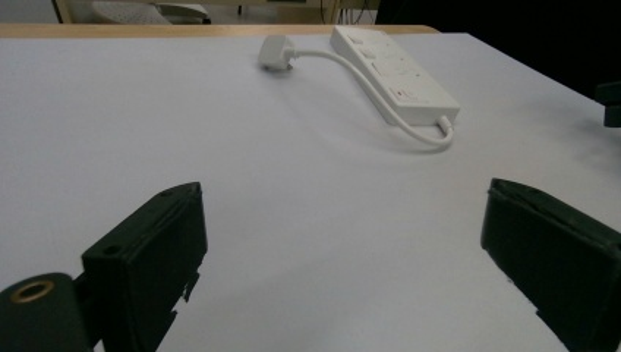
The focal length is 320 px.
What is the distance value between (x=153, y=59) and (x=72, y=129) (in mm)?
138

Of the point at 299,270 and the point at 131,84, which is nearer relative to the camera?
the point at 299,270

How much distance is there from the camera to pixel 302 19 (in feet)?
6.286

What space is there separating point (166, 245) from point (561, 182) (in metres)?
0.385

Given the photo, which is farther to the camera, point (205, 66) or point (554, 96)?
point (554, 96)

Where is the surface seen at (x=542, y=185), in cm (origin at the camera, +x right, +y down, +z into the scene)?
(23.0, 0.9, 31.3)

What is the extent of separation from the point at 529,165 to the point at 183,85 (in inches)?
14.64

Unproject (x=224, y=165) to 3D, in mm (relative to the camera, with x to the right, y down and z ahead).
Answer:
(-68, -9, 252)

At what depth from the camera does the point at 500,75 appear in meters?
0.525

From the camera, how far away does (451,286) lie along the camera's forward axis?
0.208 meters

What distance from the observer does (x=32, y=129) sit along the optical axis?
0.792 feet

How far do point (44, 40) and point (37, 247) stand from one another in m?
0.281

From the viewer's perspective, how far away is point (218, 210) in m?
0.218

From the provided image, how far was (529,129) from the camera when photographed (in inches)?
15.70

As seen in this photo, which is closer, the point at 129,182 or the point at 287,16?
the point at 129,182

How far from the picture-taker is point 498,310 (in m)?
0.201

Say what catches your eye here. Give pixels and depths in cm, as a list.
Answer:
- strip [396, 72]: 38.4 cm

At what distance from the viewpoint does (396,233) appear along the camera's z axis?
23.2 centimetres
